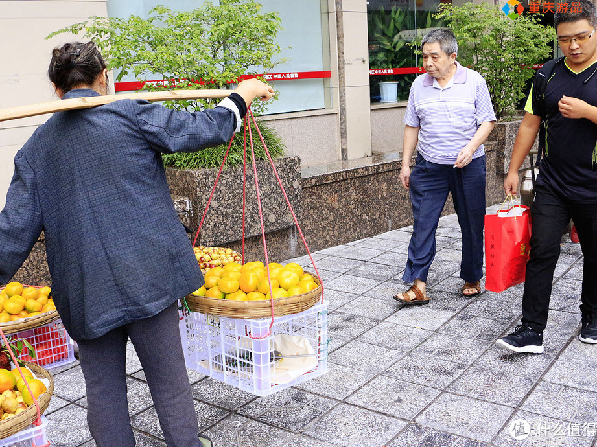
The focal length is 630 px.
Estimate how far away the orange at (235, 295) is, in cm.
290.4
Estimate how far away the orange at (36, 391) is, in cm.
248.6
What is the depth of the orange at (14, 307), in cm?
382.6
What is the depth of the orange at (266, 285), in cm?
296.5
